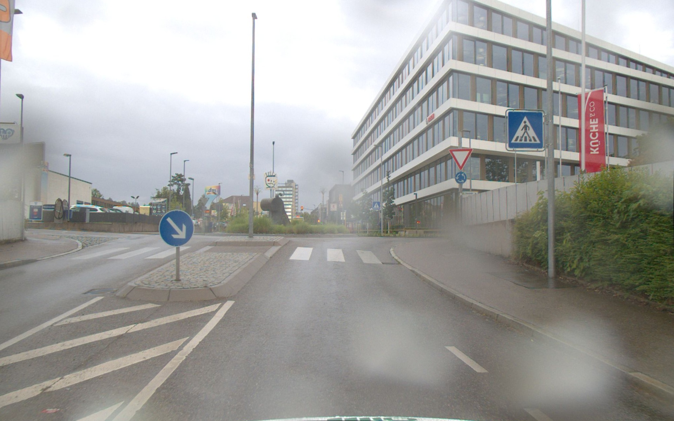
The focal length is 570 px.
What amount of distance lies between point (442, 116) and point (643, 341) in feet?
21.6

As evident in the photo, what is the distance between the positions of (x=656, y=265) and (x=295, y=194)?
18.7 ft

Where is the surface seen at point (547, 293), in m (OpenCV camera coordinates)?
(3.48, 1.40, 9.64)

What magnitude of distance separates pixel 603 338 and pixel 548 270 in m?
5.54

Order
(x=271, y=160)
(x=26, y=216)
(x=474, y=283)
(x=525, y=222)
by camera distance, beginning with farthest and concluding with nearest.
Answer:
(x=26, y=216), (x=525, y=222), (x=474, y=283), (x=271, y=160)

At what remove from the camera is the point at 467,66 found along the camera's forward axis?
11796 millimetres

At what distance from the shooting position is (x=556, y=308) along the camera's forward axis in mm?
8403

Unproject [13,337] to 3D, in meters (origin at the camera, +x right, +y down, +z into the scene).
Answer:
(-3.64, 1.38, 6.28)

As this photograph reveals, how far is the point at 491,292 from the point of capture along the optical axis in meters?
9.98

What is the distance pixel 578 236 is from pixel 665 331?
4.25m

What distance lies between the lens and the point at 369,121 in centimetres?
5242

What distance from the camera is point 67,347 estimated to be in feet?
19.5

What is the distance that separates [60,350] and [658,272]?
7877 millimetres

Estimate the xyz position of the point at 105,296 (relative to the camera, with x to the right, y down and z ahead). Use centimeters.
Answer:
(-373, 134, 893)

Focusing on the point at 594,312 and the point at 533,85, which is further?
the point at 533,85

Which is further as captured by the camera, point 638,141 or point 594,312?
point 638,141

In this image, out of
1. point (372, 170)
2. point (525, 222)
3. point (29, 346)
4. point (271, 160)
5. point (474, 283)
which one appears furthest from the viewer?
point (372, 170)

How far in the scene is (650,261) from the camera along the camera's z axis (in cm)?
853

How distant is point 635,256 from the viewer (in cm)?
873

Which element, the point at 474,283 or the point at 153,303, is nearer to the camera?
the point at 153,303

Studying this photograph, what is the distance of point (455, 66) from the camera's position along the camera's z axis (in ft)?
38.7

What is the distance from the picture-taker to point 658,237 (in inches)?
326

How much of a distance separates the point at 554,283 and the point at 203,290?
22.6 ft
